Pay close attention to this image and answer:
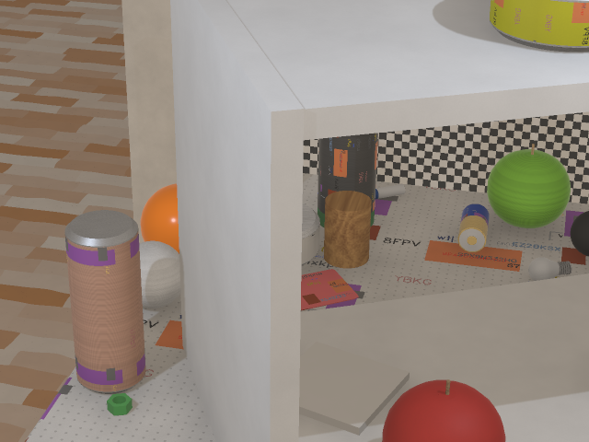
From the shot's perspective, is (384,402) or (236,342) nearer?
(236,342)

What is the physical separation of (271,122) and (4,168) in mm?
2762

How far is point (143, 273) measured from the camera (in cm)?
102.8

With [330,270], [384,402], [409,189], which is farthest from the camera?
[409,189]

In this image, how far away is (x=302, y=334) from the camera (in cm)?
99.7

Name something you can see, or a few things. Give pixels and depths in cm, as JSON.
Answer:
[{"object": "nut", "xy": [119, 404], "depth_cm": 92.5}, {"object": "cylinder", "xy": [347, 228], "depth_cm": 110.8}]

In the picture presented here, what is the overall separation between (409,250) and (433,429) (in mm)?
390

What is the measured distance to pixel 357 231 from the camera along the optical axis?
1.11 metres

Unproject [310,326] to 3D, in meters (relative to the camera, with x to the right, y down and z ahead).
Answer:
(0.013, 0.085, 1.008)

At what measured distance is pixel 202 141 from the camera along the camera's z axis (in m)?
0.82

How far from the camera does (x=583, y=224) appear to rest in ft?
3.71

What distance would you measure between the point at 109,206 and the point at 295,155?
8.190ft

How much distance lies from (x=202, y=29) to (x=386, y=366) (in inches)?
12.34

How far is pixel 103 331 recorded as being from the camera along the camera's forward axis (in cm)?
92.1

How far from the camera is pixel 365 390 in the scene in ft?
3.01

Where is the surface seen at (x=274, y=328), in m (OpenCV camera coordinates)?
(-0.011, 0.058, 0.678)

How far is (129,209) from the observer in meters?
3.08

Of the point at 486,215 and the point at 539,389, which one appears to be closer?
the point at 539,389
